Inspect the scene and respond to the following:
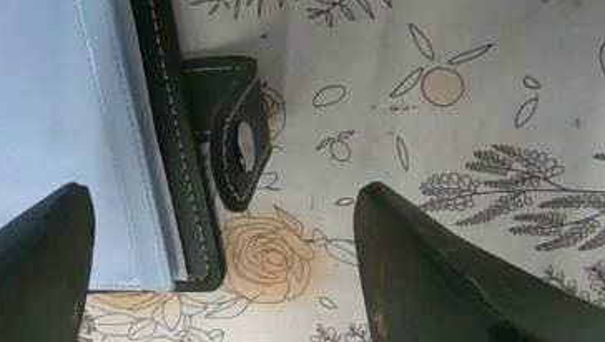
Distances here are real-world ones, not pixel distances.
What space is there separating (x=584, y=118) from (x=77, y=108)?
0.118 m

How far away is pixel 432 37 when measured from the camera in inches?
6.32

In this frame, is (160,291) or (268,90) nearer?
(268,90)

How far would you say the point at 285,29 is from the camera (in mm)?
165

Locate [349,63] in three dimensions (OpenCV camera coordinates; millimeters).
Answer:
(10, -25, 166)

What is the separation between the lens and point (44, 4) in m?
0.162

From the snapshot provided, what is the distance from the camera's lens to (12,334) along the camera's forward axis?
0.304 feet

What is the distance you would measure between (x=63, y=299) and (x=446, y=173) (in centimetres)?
9.3

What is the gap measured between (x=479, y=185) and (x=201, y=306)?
0.082m

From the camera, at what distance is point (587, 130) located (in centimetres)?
16.4

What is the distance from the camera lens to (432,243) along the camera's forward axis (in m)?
0.110

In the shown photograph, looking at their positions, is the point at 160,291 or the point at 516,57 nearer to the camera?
the point at 516,57

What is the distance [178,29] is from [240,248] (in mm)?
60

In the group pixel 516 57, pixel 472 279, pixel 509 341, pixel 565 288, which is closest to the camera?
pixel 509 341

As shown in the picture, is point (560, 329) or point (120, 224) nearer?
point (560, 329)

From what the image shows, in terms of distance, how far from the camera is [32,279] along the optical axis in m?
0.101

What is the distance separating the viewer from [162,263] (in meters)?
0.186

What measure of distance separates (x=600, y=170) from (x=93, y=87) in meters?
0.118

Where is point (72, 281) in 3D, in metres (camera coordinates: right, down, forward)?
(-0.041, 0.020, 0.125)

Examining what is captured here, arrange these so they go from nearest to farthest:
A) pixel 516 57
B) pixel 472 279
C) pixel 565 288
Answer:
1. pixel 472 279
2. pixel 516 57
3. pixel 565 288

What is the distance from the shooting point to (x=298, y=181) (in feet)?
0.590

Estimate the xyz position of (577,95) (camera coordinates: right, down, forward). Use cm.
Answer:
(5.9, -1.7, 16.1)

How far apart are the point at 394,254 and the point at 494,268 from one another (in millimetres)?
20
